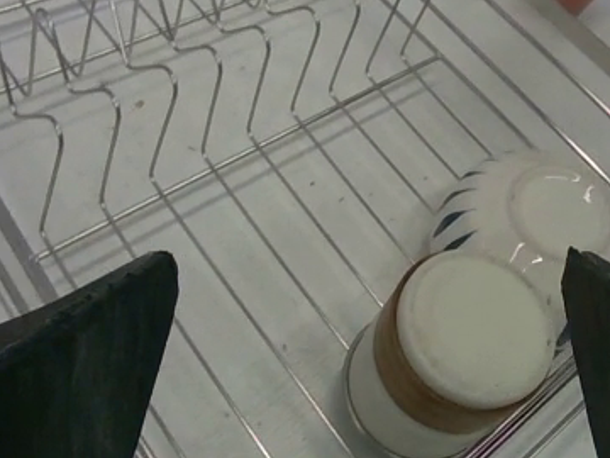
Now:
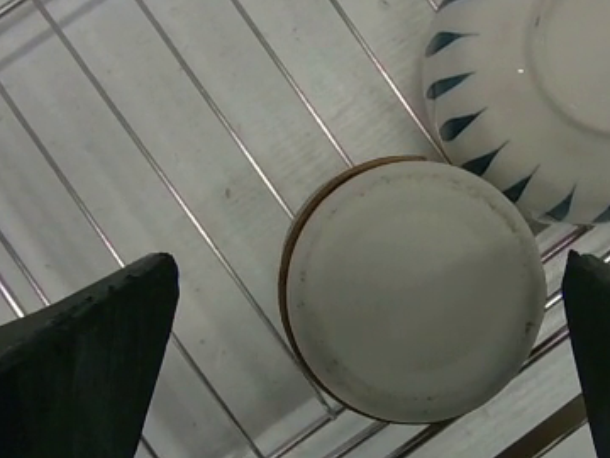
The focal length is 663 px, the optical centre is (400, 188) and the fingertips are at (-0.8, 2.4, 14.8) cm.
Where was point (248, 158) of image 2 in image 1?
[316, 311]
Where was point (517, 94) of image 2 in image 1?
[508, 238]
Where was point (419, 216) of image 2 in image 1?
[477, 274]
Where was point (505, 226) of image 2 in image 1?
[524, 284]
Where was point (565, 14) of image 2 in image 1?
[528, 193]
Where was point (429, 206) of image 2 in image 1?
[481, 269]
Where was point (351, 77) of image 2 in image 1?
[384, 258]
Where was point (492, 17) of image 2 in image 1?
[483, 199]
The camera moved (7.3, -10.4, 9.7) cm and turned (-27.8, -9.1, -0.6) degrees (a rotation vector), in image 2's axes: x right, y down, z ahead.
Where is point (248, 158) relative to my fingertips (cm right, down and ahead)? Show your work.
Match in image 1: (316, 311)
Lens distortion: small
With the camera's turn undone = (316, 311) rotated by (27.8, 9.1, 0.6) degrees = (423, -19)
Parallax in y = -19 − 158 = -177 px
Pixels from centre = -19 − 188 = -207 px
Depth = (focal length × move down − pixels from centre × move ahead) ÷ parallax = (663 × (-10.4) − (-207) × 9.7) ÷ (-177) = (-6895.2 − (-2007.9)) ÷ (-177) = -4887.3 ÷ (-177) = 27.6 cm
Right of the camera = (x − centre x) × depth ÷ focal length = (248 − 400) × 27.6 ÷ 663 = -6.3 cm
Down from the camera = (y − centre y) × depth ÷ focal length = (158 − 188) × 27.6 ÷ 663 = -1.2 cm
Offset = (right, down, depth) − fingertips = (-6.3, -1.2, 27.6) − (-0.8, 2.4, 14.8) = (-5.5, -3.6, 12.8) cm
Is that point where the fingertips would close? no
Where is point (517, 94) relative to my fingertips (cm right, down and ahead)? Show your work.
Match in image 1: (508, 238)
Lens distortion: small
With the camera's turn undone = (508, 238) rotated by (27.8, 9.1, 0.6) degrees = (638, -104)
Parallax in y = -104 − 94 = -198 px
Pixels from centre = -104 − 188 = -292 px
Depth = (focal length × move down − pixels from centre × move ahead) ÷ parallax = (663 × (-10.4) − (-292) × 9.7) ÷ (-198) = (-6895.2 − (-2832.4)) ÷ (-198) = -4062.8 ÷ (-198) = 20.5 cm
Right of the camera = (x − centre x) × depth ÷ focal length = (517 − 400) × 20.5 ÷ 663 = 3.6 cm
Down from the camera = (y − centre y) × depth ÷ focal length = (94 − 188) × 20.5 ÷ 663 = -2.9 cm
Offset = (right, down, depth) − fingertips = (3.6, -2.9, 20.5) − (-0.8, 2.4, 14.8) = (4.4, -5.3, 5.7) cm
Is that point where the fingertips would close? no
